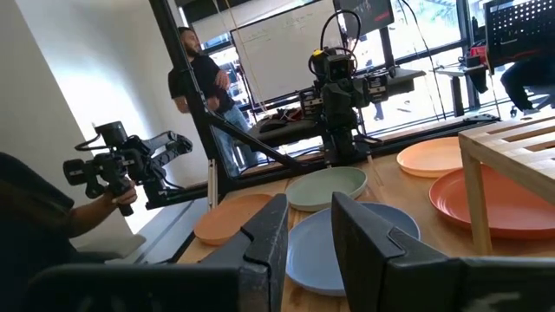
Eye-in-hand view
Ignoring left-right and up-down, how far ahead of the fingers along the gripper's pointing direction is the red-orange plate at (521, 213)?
Approximately 9.4 inches
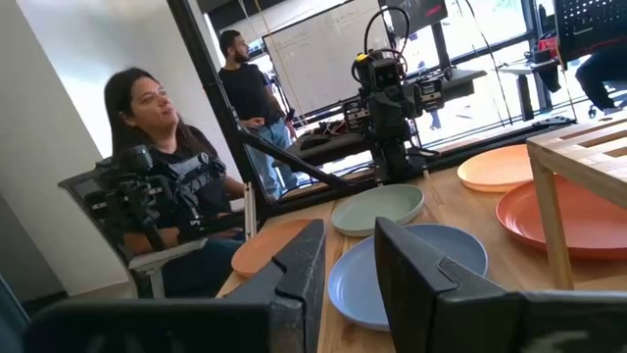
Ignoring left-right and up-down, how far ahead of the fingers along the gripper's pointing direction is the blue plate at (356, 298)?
Approximately 9.1 inches
